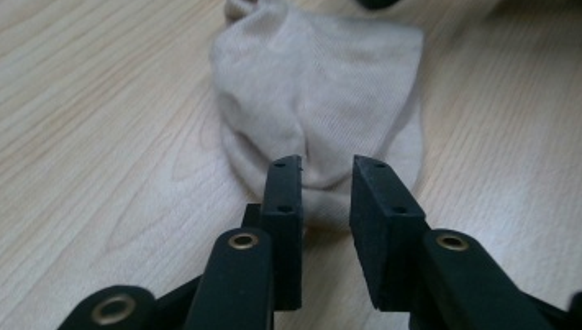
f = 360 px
pixel (205, 248) depth (inches): 4.6
range to pixel (51, 117) (inches): 5.5
pixel (176, 130) to pixel (395, 222) straight line (inches): 3.8
pixel (205, 248) distance from pixel (333, 7) (inches): 4.9
depth at pixel (551, 268) (inches): 4.6
